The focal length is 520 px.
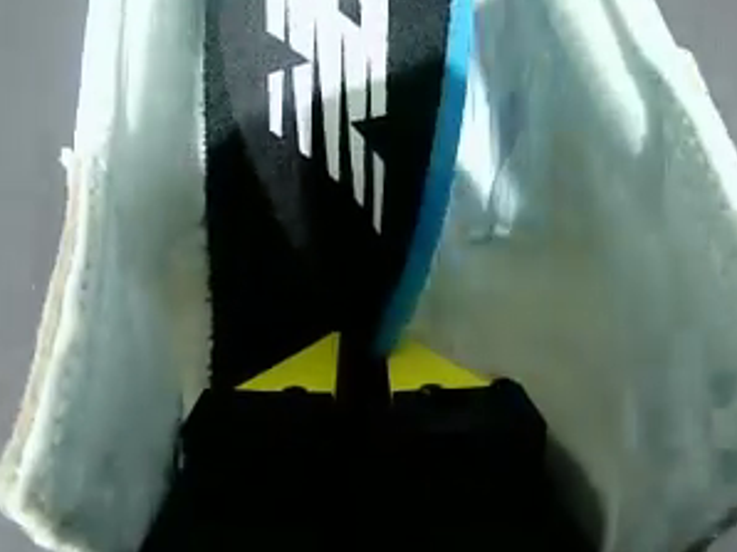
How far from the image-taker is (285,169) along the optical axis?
106 mm

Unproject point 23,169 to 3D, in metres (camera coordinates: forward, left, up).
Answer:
(0.150, 0.119, 0.030)

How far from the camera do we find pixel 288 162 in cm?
10.5

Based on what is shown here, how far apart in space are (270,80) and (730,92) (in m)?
0.148

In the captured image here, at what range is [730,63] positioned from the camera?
13.7cm

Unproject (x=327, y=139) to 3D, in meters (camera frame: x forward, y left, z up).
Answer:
(0.105, 0.008, 0.028)

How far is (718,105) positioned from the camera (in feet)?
0.453

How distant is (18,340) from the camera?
155mm

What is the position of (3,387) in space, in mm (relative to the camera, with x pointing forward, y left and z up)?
(157, 131, -50)

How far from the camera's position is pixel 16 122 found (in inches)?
5.85

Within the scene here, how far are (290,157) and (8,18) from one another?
142 millimetres

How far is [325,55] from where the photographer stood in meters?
0.100

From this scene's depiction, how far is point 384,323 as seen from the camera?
11.4cm

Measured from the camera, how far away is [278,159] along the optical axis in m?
0.105
